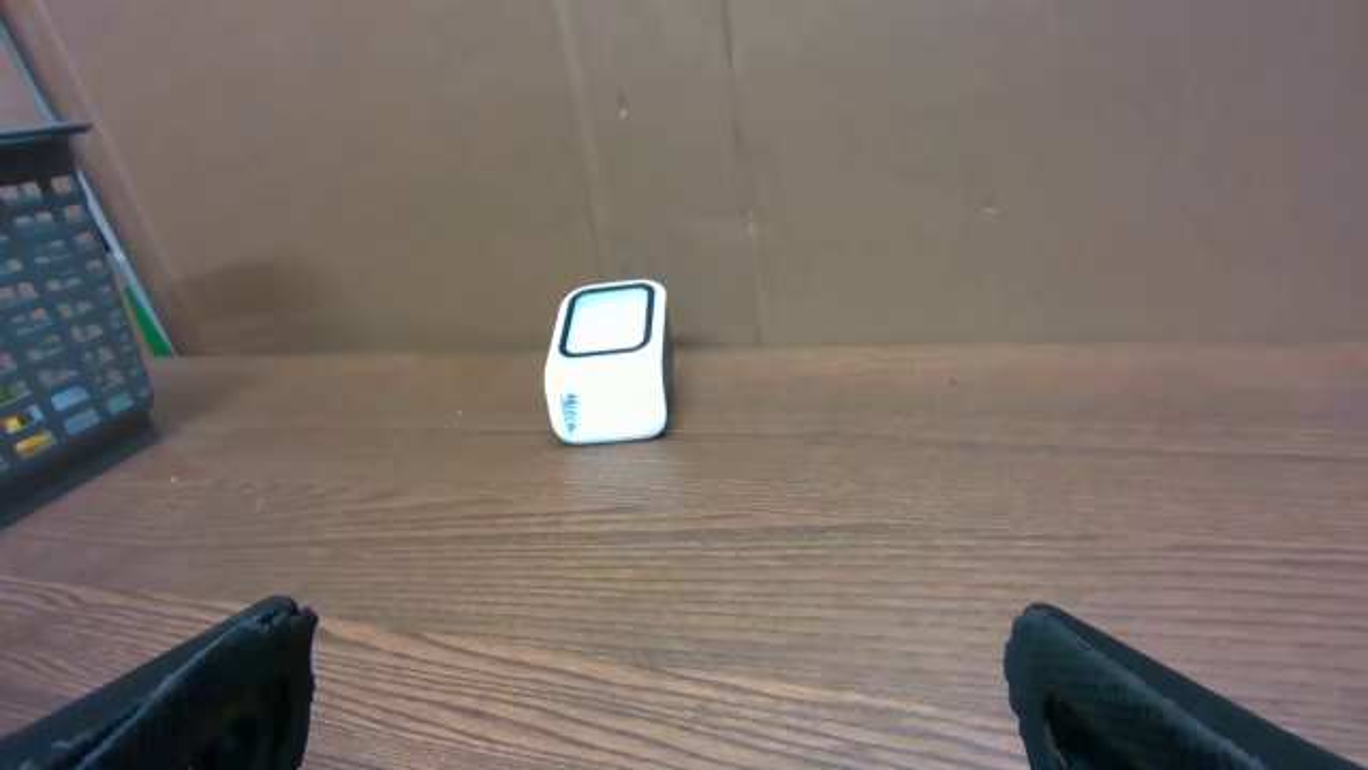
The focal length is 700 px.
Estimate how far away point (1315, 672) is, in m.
0.274
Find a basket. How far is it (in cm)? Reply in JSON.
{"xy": [52, 321], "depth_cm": 56.2}
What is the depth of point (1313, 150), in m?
0.464
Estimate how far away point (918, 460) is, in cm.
44.7
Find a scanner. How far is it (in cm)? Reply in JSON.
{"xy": [610, 366], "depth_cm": 50.7}
